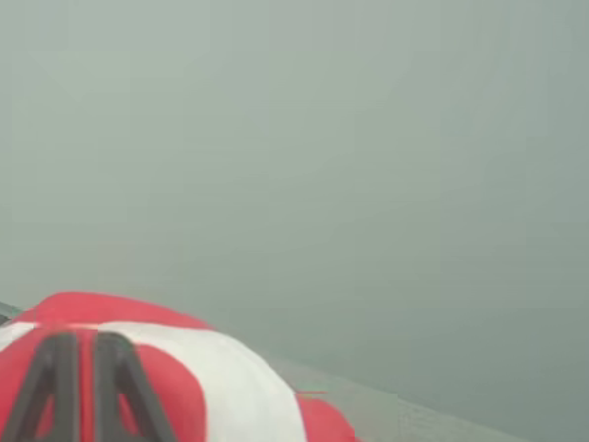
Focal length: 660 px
Guess how far the plain pale partition near <313, 62> is from the lens. Give it in centimeters.
Answer:
57.2 cm.
Determine whether the spot at <419, 82> is positioned at a distance of less than 32 cm from the camera.
Answer:
No.
From this vantage point, how far off is the spot at <429, 423>? Give it in centimeters.
Answer:
38.9 cm.
Please verify whether the lens is less than 20 cm from the spot at <469, 438>.
Answer:
No.
depth of the spot at <574, 106>
Give it in centimeters.
Answer:
55.7 cm.
Give the depth of the spot at <412, 370> relative to the camera. Give it in centimeters.
Answer:
68.4 cm.
Please compute the straight-line distance between the spot at <419, 82> and the plain pale partition near <313, 62>. Give it in centimeters.
Answer:
8.1 cm.
Estimate the camera's range to the spot at <573, 434>. Give it in centimeters.
Answer:
68.1 cm.
